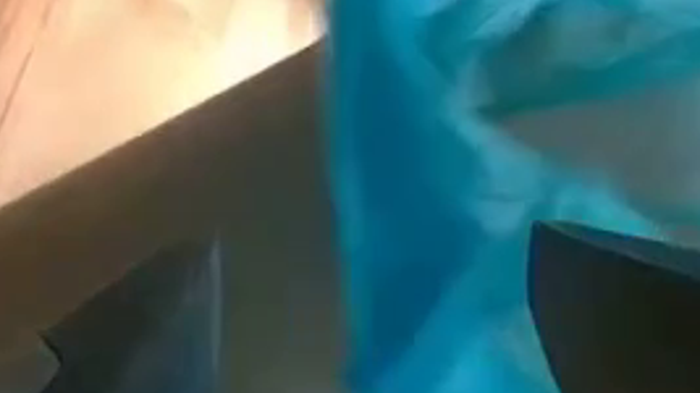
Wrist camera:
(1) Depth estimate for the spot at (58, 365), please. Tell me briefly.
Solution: The depth is 7.1 centimeters.
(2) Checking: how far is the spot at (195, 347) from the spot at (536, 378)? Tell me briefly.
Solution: ~8.3 centimeters
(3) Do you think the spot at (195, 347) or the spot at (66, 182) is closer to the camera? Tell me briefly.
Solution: Pretty sure it's the spot at (195, 347).
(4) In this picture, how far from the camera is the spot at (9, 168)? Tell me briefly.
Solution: I'd say 34.3 centimeters.
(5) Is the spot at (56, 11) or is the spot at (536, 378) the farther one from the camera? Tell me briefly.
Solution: It's the spot at (56, 11).
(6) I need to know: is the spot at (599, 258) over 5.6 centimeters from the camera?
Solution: yes
